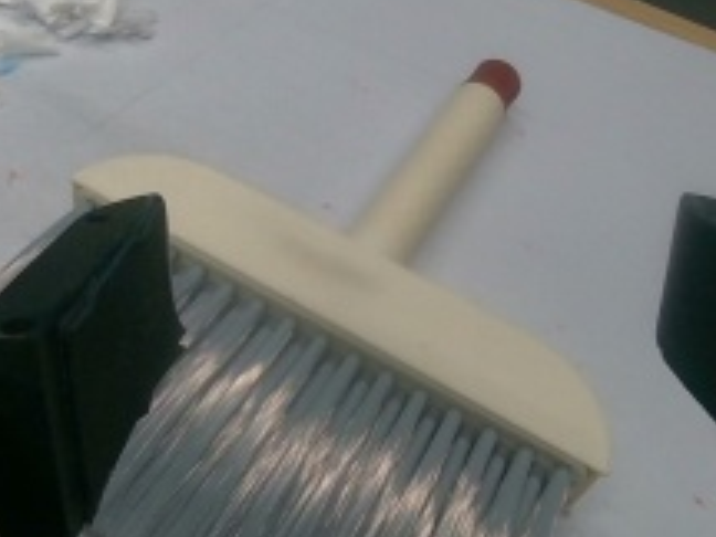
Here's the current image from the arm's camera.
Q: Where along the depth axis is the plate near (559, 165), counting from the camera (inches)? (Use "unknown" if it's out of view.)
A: unknown
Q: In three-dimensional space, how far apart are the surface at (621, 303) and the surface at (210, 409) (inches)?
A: Around 6.0 inches.
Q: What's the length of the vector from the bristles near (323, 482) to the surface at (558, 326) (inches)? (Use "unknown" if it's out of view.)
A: roughly 4.3 inches
